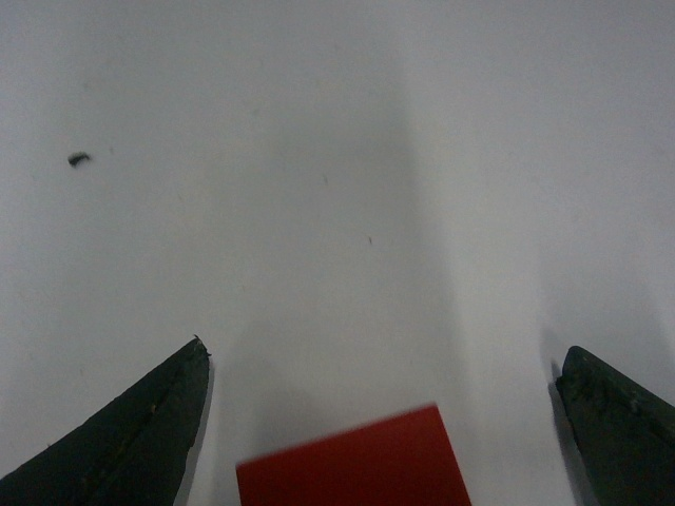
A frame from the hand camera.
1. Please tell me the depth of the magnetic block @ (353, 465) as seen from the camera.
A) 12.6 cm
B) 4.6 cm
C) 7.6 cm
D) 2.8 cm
C
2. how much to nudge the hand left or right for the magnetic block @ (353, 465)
left: 0.7 cm
